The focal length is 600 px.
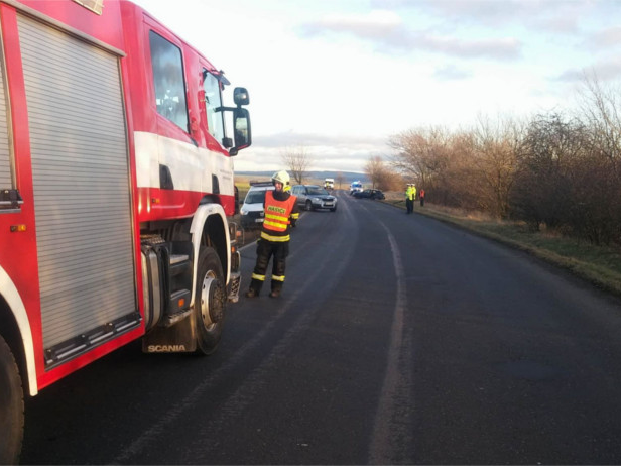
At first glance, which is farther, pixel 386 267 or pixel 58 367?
pixel 386 267

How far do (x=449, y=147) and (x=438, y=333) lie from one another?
5105 centimetres

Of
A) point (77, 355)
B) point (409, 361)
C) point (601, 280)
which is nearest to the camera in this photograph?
point (77, 355)

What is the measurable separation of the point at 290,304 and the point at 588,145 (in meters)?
14.7

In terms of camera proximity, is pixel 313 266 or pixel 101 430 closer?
pixel 101 430

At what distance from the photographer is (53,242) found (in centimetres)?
335

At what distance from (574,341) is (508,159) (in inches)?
1063

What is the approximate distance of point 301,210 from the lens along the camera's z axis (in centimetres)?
3969

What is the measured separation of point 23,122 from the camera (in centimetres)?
310

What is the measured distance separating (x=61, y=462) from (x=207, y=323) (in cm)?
235

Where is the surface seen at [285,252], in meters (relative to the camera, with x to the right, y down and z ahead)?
(-0.38, 0.30, 9.31)

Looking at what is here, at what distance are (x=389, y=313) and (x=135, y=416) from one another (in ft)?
15.0

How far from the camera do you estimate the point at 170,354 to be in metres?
5.99

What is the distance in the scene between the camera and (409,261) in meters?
14.0

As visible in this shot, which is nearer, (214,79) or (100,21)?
(100,21)

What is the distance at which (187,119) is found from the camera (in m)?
5.86

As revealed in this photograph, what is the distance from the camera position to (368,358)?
604 centimetres

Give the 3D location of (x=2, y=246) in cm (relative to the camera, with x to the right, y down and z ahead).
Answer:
(-148, 7, 285)

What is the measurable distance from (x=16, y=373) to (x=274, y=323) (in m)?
4.65

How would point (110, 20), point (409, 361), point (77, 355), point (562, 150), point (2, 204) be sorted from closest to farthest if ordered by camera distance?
1. point (2, 204)
2. point (77, 355)
3. point (110, 20)
4. point (409, 361)
5. point (562, 150)

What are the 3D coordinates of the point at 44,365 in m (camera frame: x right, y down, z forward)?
(-1.43, 0.71, 3.20)

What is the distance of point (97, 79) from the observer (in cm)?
398

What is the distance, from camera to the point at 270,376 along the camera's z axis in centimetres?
533
